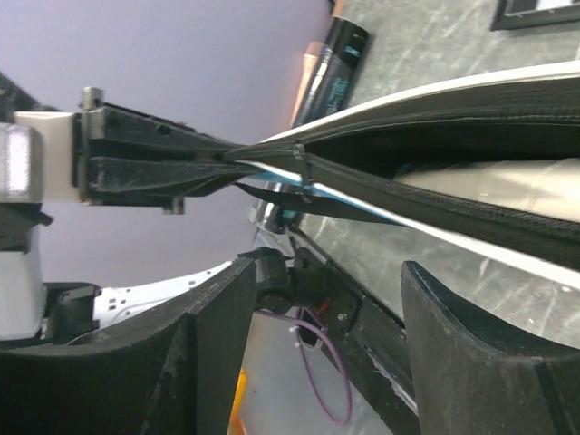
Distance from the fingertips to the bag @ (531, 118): 8.5 centimeters.
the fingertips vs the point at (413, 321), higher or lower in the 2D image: Higher.
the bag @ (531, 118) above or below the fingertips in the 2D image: Above.
